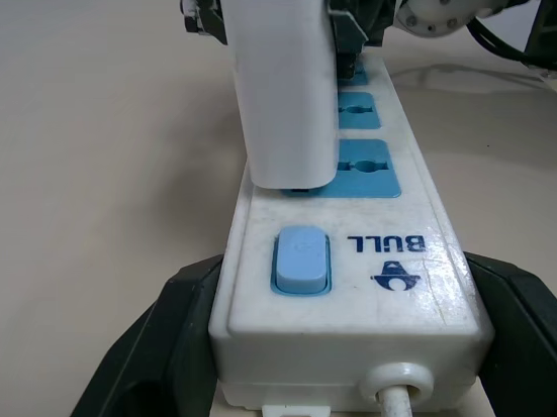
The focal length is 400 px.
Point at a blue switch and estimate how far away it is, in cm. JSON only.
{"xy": [302, 256], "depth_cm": 8.5}
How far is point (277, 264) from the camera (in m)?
0.084
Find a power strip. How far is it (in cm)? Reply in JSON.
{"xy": [400, 319], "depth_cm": 7.8}
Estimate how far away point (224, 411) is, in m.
0.095
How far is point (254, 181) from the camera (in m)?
0.103
